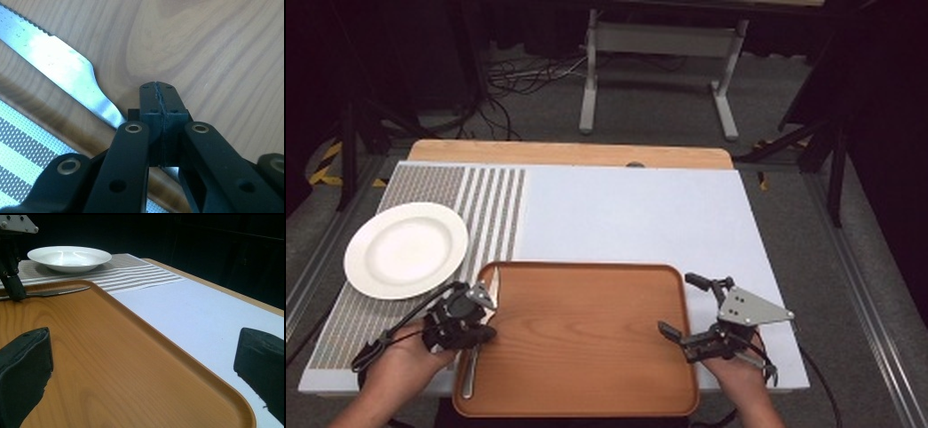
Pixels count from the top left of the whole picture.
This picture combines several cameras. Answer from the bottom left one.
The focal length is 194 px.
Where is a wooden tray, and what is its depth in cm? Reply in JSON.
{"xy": [186, 363], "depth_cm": 22.8}
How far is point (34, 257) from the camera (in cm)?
47.5
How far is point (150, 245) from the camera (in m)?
1.142
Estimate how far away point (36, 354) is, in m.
0.072
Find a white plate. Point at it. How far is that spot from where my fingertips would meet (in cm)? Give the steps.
Where the fingertips would meet: pixel (141, 332), depth ≈ 11.2 cm
White plate: pixel (69, 257), depth ≈ 55.6 cm
Forward = object depth - fingertip depth = 55.6 - 11.2 = 44.4 cm
Right of the fingertips ≈ -17.3 cm
Down from the fingertips ≈ -19.2 cm
Distance = sqrt(forward^2 + right^2 + down^2) = sqrt(44.4^2 + (-17.3)^2 + (-19.2)^2) = 51.4 cm
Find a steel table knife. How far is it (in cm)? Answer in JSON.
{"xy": [49, 292], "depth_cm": 36.8}
